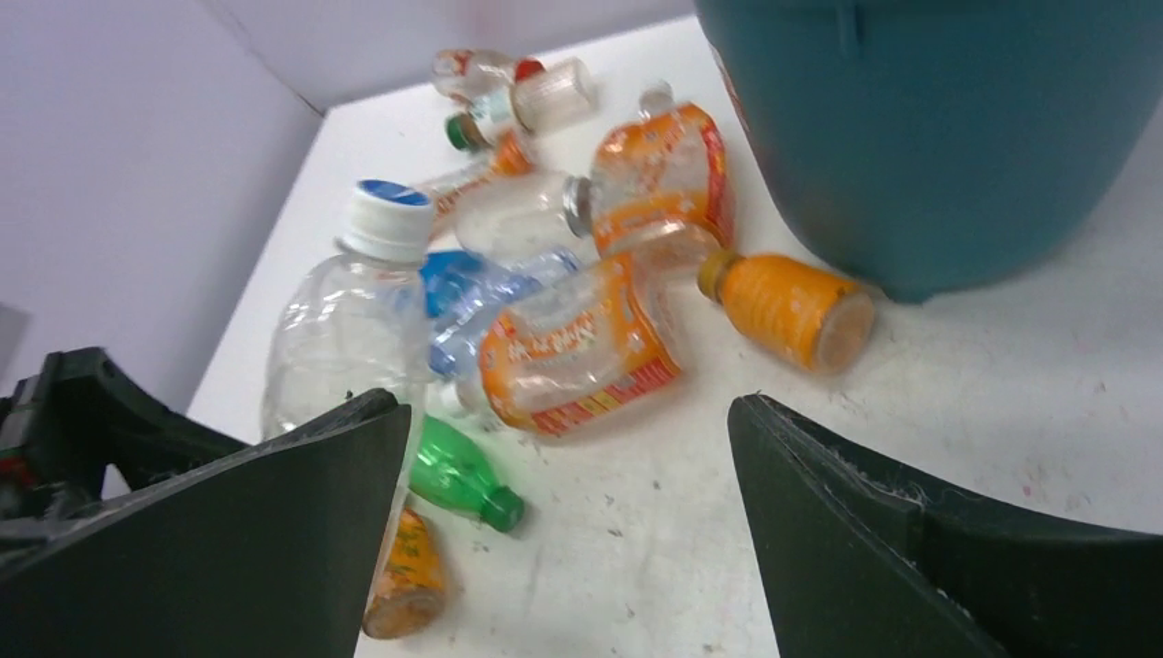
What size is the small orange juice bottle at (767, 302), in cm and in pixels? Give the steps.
Physical size ≈ 12.3 cm
Edge pixels: (698, 277), (865, 338)
Size in pixels = √((865 − 698)² + (338 − 277)²) = 178 px
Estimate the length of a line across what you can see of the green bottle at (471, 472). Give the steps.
Physical size ≈ 4.9 cm
Edge pixels: (453, 508), (482, 451)
Size in pixels = √((482 − 453)² + (508 − 451)²) = 64 px
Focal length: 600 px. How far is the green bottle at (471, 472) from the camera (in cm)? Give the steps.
Depth = focal length × physical size ÷ size in pixels = 600 × 4.9 ÷ 64 = 45.9 cm
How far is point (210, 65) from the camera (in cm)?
79.7
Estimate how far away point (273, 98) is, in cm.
88.1
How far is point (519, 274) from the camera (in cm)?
54.2
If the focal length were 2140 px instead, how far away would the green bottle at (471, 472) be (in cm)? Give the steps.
Depth = focal length × physical size ÷ size in pixels = 2140 × 4.9 ÷ 64 = 163.8 cm
